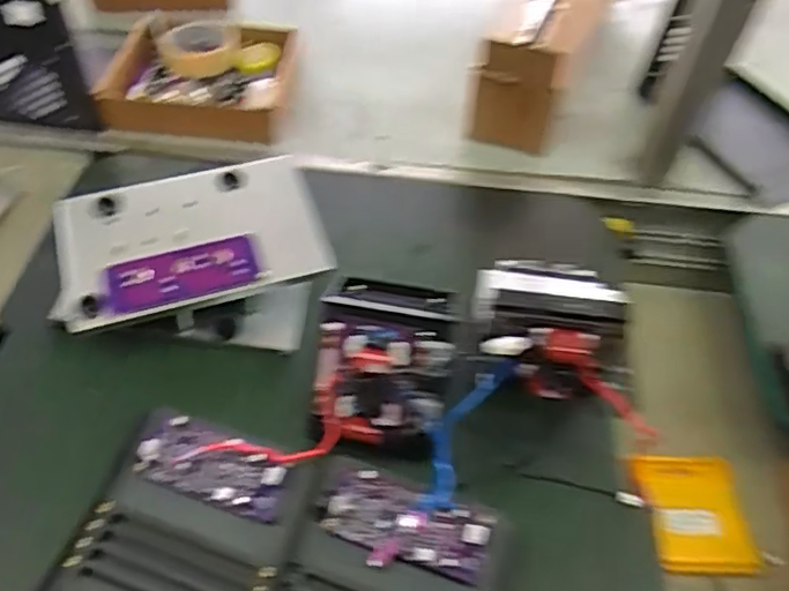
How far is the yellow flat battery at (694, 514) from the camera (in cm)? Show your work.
Endpoints: (627, 458), (760, 570)
True size ≈ 15.3 cm
Apparent size = √((760 - 627)² + (570 - 458)²) = 174 px
Focal length ≈ 710 px
Distance from the camera = focal length × true size / apparent size = 710 × 15.3 / 174 = 62.4 cm
